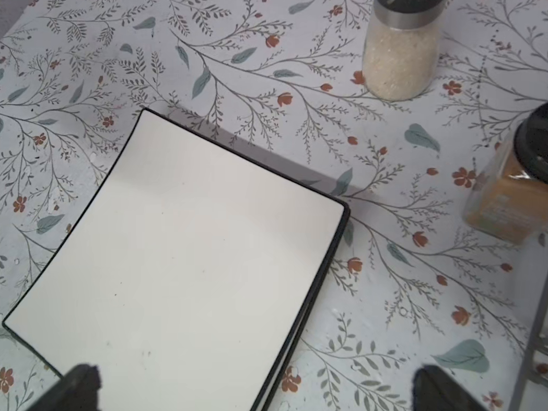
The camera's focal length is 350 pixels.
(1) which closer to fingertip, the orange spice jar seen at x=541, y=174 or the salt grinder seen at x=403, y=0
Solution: orange spice jar
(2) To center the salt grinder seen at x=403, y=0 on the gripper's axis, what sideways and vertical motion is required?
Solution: 9.9 cm to the right; 8.6 cm up
